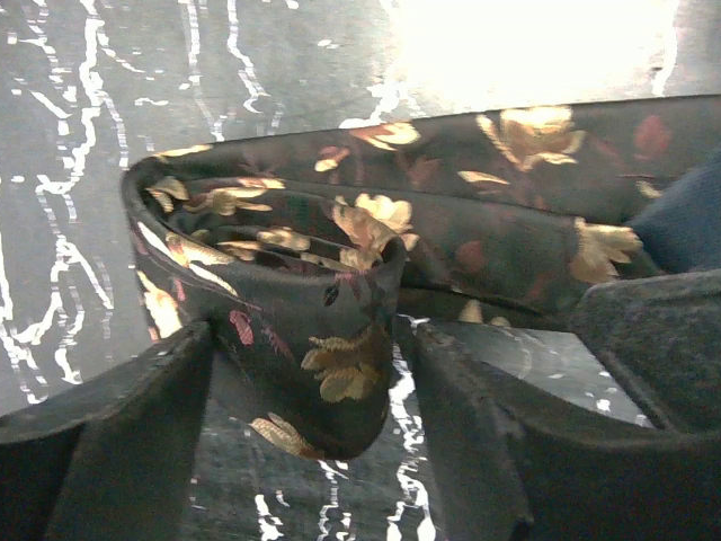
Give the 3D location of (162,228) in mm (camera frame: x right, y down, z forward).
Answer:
(-56, -12, 132)

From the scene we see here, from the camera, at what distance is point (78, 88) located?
19.8 cm

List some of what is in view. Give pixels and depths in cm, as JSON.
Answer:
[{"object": "coil", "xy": [300, 282], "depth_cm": 12.1}]

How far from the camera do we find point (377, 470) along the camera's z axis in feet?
0.71

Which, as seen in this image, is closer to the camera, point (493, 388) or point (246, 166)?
point (493, 388)

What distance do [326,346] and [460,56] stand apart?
0.354ft

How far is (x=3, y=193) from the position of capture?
0.724ft

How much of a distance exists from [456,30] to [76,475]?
164 millimetres

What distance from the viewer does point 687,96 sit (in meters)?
0.16

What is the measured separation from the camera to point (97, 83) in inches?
7.71

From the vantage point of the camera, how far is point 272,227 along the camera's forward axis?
0.17 m

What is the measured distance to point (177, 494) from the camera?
0.11 m

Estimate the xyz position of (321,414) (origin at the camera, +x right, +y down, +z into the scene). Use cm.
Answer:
(-1.1, 4.2, 14.0)

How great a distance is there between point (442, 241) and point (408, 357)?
0.06 m

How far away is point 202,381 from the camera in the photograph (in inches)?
5.19

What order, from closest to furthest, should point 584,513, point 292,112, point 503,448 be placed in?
point 584,513 < point 503,448 < point 292,112

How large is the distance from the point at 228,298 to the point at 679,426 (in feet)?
0.33

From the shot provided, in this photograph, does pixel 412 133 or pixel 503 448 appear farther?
pixel 412 133
